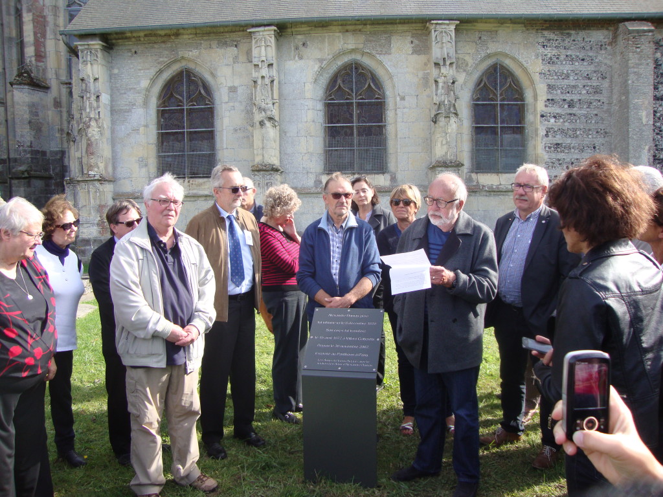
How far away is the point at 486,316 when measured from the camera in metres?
4.21

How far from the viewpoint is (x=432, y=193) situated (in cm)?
351

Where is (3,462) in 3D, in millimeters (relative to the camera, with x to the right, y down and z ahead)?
(-1785, 1164, 2736)

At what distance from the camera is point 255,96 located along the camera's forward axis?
1362 centimetres

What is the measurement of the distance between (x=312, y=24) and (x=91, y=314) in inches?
375

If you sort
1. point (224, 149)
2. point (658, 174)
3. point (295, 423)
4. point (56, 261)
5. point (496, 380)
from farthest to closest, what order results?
point (224, 149)
point (496, 380)
point (295, 423)
point (56, 261)
point (658, 174)

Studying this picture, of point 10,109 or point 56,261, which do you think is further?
point 10,109

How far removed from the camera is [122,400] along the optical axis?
3990 millimetres

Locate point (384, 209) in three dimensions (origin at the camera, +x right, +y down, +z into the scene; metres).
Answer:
(0.62, -0.45, 5.92)

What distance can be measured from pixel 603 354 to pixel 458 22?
46.7 ft

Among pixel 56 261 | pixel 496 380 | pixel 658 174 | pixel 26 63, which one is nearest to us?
pixel 658 174

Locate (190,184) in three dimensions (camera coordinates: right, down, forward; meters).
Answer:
(-4.13, -1.88, 14.66)

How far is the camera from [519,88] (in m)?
14.4

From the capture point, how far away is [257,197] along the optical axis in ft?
44.7

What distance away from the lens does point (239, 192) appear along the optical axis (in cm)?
425

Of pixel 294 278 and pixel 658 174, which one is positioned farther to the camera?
pixel 294 278

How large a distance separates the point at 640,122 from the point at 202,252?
544 inches

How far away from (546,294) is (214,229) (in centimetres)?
268

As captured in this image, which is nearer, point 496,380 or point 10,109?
point 496,380

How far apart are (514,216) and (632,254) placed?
7.62 feet

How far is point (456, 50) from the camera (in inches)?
552

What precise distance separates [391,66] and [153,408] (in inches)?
500

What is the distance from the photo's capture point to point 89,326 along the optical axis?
8.15 metres
